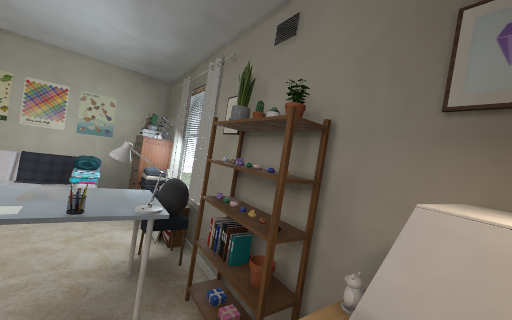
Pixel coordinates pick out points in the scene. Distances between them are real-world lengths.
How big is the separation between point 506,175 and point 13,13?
441.5 centimetres

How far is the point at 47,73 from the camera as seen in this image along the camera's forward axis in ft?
10.882

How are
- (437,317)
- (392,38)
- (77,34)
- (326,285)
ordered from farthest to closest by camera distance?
(77,34) → (326,285) → (392,38) → (437,317)

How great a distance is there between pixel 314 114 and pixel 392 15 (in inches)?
22.40

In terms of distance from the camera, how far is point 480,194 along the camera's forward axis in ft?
2.303

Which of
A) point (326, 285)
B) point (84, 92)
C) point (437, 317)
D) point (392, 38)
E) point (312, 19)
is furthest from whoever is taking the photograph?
point (84, 92)

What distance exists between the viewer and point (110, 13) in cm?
219.4

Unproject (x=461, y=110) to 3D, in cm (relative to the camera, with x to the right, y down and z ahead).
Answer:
(71.6, -17.3, 75.3)

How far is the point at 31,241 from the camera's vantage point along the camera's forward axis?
224.3cm

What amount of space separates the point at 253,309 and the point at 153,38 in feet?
9.603

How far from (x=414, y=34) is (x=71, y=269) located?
114.68 inches

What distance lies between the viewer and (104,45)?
3024 mm

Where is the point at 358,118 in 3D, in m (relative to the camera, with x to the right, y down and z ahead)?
(0.508, -0.206, 1.071)

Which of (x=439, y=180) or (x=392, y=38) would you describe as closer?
(x=439, y=180)

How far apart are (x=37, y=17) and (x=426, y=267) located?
13.207 ft

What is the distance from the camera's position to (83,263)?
201.5 cm

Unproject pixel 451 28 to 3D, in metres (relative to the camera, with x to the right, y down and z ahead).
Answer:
(0.738, -0.496, 0.816)

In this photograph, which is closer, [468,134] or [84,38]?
[468,134]

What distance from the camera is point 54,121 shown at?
134.49 inches

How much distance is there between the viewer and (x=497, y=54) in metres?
0.696

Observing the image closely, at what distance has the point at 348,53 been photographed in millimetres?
1162

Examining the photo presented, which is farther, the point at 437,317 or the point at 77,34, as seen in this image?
the point at 77,34

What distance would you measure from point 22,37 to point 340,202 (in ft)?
15.606
